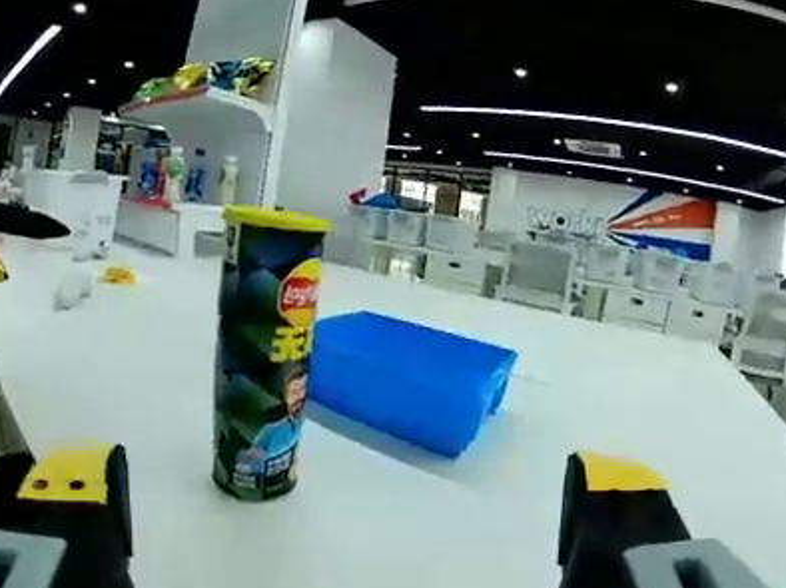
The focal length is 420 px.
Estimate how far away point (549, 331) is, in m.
0.880
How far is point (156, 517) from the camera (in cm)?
22.5
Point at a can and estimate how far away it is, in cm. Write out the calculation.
Pixel: (266, 355)
Edges: (216, 351), (310, 357)
Apparent size = sqrt((310 - 216)^2 + (357 - 351)^2) = 94 px
Real size ≈ 6.1 cm
Distance = focal length * real size / apparent size = 420 * 6.1 / 94 = 27.3 cm
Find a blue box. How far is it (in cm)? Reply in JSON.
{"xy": [409, 377], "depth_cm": 37.4}
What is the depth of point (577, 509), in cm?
7.1
